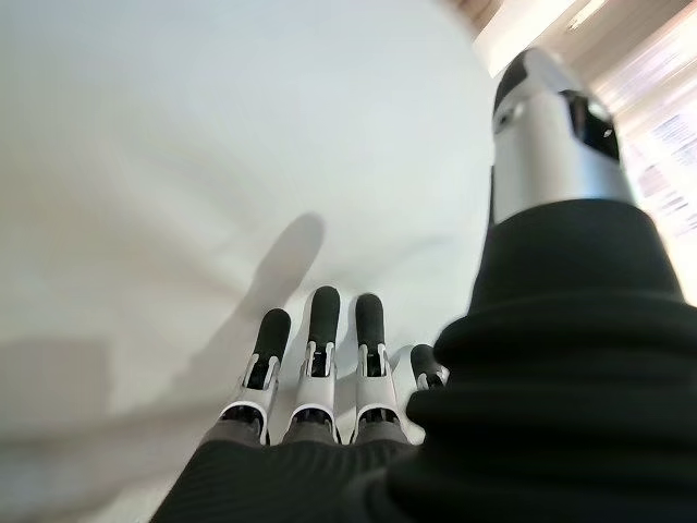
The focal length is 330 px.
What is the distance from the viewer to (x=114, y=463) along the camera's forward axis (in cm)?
14.8

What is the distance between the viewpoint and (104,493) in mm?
146

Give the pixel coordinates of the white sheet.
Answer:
(163, 185)

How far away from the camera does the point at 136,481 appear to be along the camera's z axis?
150mm
